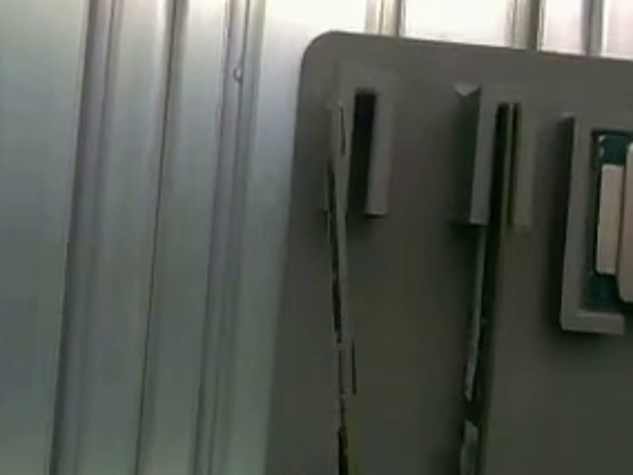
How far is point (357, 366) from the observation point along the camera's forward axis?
24.3cm

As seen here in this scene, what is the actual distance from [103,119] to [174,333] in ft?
0.206

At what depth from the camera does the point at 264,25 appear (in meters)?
0.244

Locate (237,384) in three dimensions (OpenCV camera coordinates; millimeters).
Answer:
(-22, 40, 246)

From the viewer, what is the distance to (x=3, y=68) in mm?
241

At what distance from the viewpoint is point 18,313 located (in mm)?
243

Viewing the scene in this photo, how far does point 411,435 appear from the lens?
24.3 centimetres

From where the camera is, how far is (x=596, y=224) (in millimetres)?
235

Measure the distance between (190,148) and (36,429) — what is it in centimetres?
8.8

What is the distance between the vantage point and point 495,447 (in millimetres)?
245

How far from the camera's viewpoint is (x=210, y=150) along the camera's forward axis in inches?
9.63

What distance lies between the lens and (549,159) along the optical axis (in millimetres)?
242

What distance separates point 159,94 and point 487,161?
0.092 meters

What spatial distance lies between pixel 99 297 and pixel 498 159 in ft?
0.376

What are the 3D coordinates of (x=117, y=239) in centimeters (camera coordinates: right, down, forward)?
(-5.5, 0.0, 24.4)

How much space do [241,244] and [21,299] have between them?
0.063 meters

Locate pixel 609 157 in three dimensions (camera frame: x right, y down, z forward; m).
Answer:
(0.078, -0.022, 0.234)

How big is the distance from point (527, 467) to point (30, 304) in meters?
0.144
